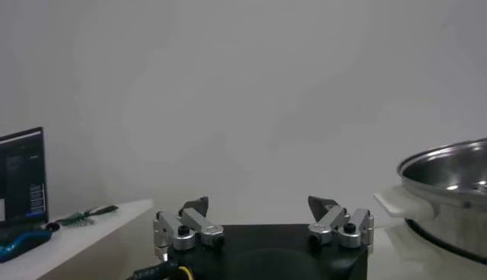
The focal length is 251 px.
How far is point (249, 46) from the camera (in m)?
0.670
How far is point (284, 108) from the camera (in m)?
0.669
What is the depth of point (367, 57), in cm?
62.2
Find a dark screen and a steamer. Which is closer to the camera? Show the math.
Dark screen: pixel (21, 179), depth ≈ 64.3 cm
Steamer: pixel (448, 194), depth ≈ 26.0 cm
Compare the depths: 26.0 < 64.3
Answer: steamer
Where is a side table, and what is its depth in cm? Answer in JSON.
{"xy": [73, 236], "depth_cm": 46.6}
